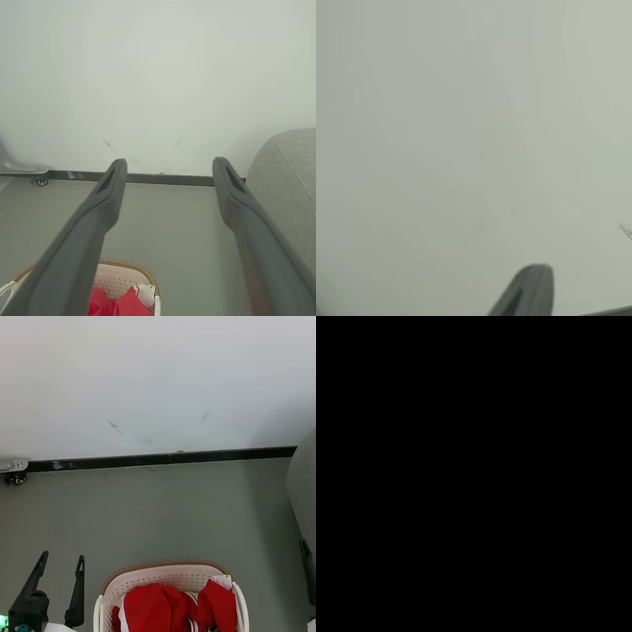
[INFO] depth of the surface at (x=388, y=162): 784 mm
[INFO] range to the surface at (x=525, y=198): 766 mm
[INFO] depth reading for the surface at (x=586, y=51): 677 mm
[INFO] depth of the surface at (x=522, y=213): 775 mm
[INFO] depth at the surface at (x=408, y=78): 738 mm
